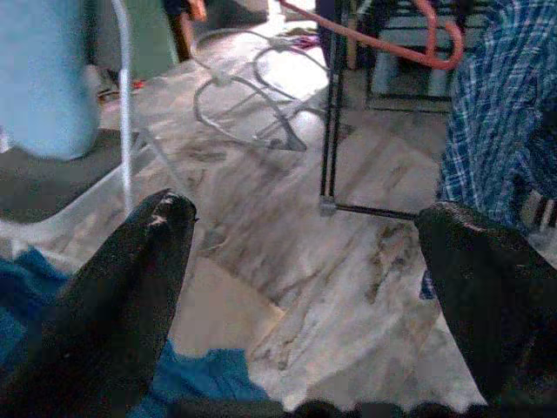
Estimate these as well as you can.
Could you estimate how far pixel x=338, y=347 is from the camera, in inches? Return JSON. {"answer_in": 30.1}
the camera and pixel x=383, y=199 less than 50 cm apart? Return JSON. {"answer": false}
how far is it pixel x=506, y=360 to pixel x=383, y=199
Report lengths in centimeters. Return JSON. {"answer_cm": 105.2}
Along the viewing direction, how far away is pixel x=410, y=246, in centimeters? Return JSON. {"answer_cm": 93.5}
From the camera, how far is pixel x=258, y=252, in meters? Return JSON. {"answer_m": 0.984}
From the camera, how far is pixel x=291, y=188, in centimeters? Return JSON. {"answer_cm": 116.6}
